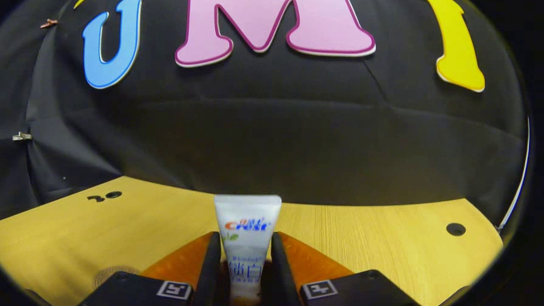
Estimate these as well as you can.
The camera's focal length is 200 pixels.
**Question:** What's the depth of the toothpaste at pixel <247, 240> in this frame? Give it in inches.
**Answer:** The depth is 5 inches.

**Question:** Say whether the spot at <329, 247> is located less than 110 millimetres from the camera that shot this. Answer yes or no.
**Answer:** no

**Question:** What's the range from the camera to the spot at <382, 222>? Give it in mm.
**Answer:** That's 314 millimetres.

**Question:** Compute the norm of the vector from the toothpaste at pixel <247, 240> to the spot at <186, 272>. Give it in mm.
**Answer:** approx 56 millimetres

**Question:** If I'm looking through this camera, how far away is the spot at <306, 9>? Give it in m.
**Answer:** Close to 0.25 metres.

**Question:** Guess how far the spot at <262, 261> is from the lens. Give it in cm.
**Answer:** Somewhere near 12 centimetres.

